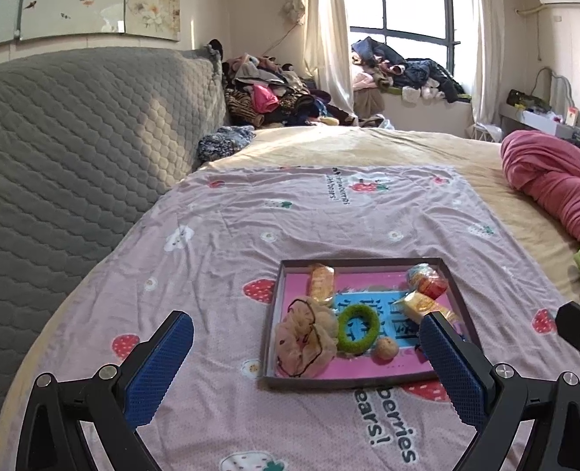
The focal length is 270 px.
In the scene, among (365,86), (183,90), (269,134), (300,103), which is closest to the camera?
(183,90)

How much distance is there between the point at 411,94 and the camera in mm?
2297

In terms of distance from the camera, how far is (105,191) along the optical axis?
0.626m

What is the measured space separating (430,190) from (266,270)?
0.554 m

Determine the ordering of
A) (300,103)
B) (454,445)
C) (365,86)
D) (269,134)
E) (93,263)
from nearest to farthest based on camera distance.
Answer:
(454,445) < (93,263) < (269,134) < (300,103) < (365,86)

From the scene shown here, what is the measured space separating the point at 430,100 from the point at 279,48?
162.4cm

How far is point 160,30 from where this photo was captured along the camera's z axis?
1065 millimetres

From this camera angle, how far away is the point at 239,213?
2.216ft

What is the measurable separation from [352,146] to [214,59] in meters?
1.079

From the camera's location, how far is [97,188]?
59.5 centimetres

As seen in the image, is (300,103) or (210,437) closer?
(210,437)

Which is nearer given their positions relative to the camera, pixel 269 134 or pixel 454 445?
pixel 454 445

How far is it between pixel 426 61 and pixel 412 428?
3.266 metres

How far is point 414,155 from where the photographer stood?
3.472 ft

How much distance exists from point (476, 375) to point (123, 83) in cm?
104.2

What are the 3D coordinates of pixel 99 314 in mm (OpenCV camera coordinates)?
(-363, 148, 405)

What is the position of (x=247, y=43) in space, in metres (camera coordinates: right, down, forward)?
(-0.442, -1.845, 2.112)

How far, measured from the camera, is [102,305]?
1.390 feet

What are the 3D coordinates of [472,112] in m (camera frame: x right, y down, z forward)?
(1.978, -1.366, 2.256)

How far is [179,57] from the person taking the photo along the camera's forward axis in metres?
1.119

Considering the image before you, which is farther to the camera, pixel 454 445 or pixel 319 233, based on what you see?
pixel 319 233

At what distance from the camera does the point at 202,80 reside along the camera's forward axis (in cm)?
125.7

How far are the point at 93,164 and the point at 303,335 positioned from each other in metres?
0.687
